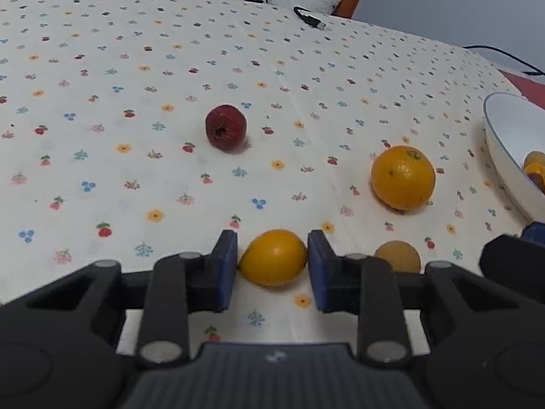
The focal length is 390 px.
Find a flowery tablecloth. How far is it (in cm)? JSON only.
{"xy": [20, 92], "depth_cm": 21.5}
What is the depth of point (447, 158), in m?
0.290
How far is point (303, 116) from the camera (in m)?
0.278
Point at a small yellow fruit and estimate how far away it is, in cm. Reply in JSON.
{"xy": [274, 257], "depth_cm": 15.6}
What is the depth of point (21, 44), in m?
0.256
